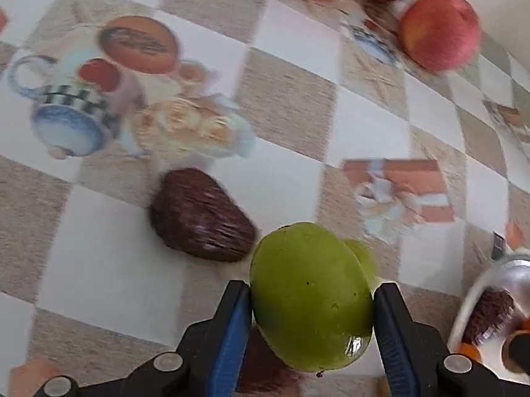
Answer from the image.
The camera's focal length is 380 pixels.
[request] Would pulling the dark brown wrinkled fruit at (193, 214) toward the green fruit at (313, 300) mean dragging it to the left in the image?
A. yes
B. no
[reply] B
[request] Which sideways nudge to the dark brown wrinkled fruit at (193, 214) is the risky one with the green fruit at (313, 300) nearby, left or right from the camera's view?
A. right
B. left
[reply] A
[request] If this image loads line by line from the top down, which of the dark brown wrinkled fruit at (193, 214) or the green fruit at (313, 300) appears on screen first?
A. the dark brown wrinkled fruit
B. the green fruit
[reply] A
